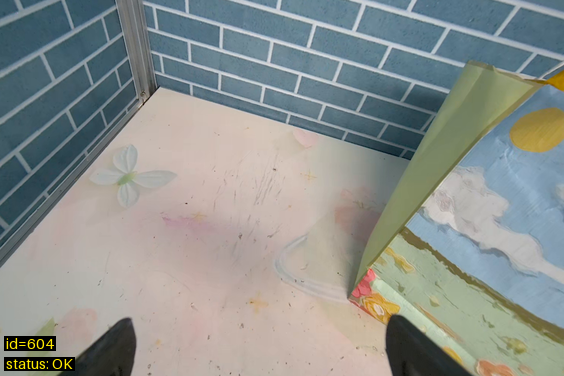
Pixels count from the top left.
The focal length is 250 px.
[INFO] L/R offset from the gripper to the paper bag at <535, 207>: right by 19.6 cm
